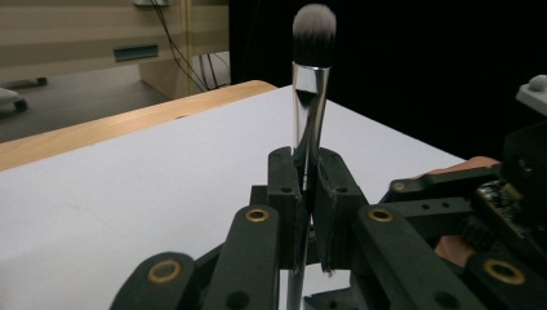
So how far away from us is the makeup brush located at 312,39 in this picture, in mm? 76 millimeters.
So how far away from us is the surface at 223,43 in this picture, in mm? 1703 millimeters.
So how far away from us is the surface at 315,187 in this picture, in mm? 94 millimeters.
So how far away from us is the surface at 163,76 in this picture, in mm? 1759 millimeters.
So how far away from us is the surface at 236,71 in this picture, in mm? 1499 millimeters.
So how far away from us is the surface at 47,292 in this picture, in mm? 202 millimeters.
